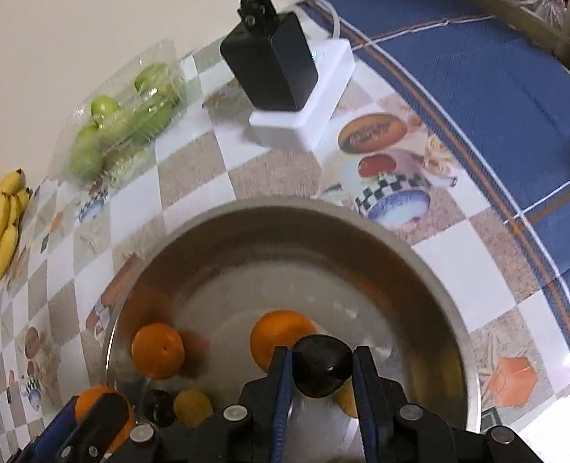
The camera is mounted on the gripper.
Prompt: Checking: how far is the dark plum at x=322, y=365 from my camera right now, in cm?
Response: About 11.3 cm.

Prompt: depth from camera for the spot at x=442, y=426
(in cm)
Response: About 5.7 cm.

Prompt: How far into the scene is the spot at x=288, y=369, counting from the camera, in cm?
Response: About 10.0 cm.

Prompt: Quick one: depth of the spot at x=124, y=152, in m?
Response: About 0.299 m.

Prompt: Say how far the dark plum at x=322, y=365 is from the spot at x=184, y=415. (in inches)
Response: About 4.1 in.

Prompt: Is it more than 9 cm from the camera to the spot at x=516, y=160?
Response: Yes.

